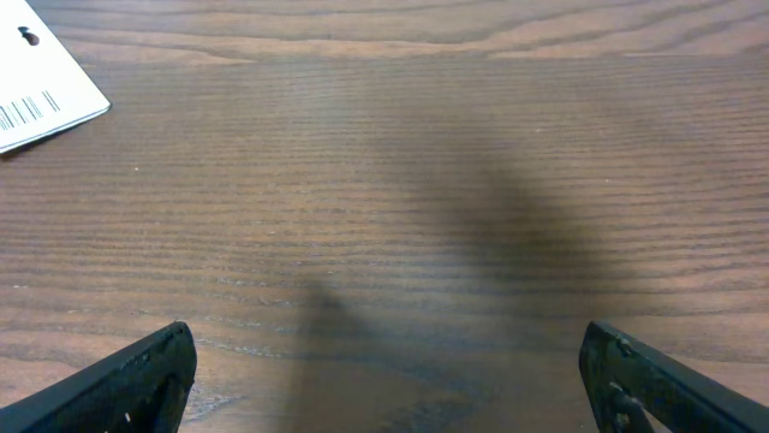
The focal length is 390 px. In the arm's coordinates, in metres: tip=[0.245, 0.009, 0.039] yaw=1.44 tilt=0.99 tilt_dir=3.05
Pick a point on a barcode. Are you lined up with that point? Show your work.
Barcode: at (25, 110)
Spot straight below the gripper: (388, 391)
Gap right in the image: about -0.198 m
Gap up in the image: about 0.138 m
Image right, in the arm's axes = (cos(yaw), sin(yaw)) = (cos(1.44), sin(1.44)) = (0.130, 0.991)
Image up, in the arm's axes = (-sin(yaw), cos(yaw)) = (-0.991, 0.130)
Move = gap right * image right + gap up * image up = -0.198 * (0.130, 0.991) + 0.138 * (-0.991, 0.130) = (-0.162, -0.178) m
Target = tip + move = (0.245, 0.009) + (-0.162, -0.178) = (0.083, -0.169) m
Distance to move = sqrt((-0.162)^2 + (-0.178)^2) = 0.241 m
Lined up (within 0.02 m)? 0.241 >= 0.02, so no
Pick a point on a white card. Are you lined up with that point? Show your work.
White card: at (52, 98)
Spot straight below the gripper: (388, 391)
Gap right in the image: about -0.190 m
Gap up in the image: about 0.148 m
Image right, in the arm's axes = (cos(yaw), sin(yaw)) = (cos(1.44), sin(1.44)) = (0.130, 0.991)
Image up, in the arm's axes = (-sin(yaw), cos(yaw)) = (-0.991, 0.130)
Move = gap right * image right + gap up * image up = -0.190 * (0.130, 0.991) + 0.148 * (-0.991, 0.130) = (-0.171, -0.169) m
Target = tip + move = (0.245, 0.009) + (-0.171, -0.169) = (0.074, -0.160) m
Distance to move = sqrt((-0.171)^2 + (-0.169)^2) = 0.240 m
Lined up (within 0.02 m)? 0.240 >= 0.02, so no
